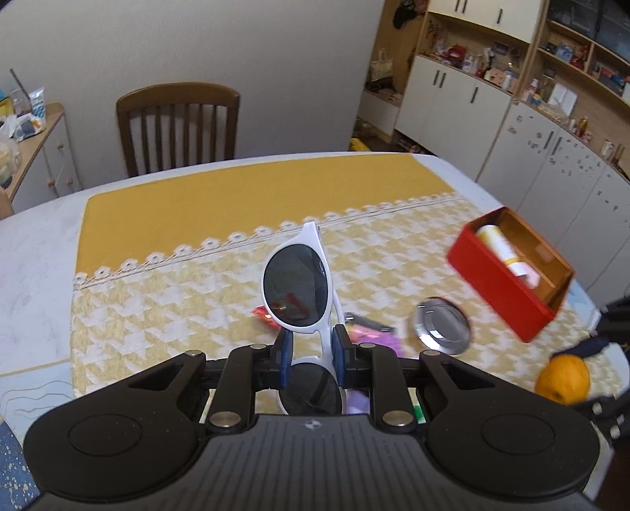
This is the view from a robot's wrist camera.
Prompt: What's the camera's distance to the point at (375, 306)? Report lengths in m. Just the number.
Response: 0.313

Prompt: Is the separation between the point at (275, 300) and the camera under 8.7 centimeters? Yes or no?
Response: No

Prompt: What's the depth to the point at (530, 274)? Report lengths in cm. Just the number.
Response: 37.8

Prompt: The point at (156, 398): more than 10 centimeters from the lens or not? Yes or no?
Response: No

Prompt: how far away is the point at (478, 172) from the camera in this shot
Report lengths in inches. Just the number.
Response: 75.6

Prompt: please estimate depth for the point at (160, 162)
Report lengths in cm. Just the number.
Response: 94.9

